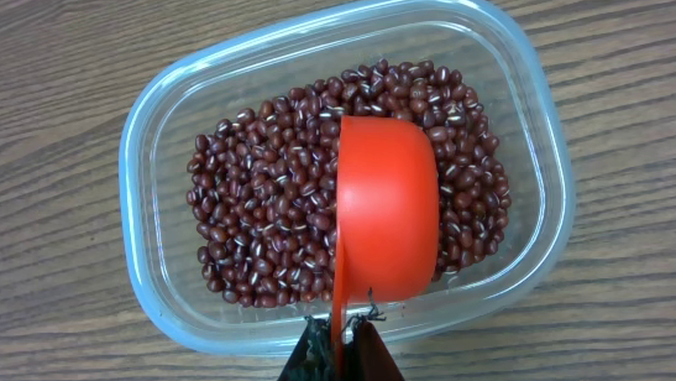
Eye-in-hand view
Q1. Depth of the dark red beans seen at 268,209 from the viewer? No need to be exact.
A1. Approximately 17 centimetres.

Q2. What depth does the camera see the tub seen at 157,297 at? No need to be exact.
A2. 15 centimetres from the camera.

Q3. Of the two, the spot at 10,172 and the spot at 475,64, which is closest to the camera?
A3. That would be the spot at 475,64.

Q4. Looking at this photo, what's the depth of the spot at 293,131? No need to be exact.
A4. That's 18 centimetres.

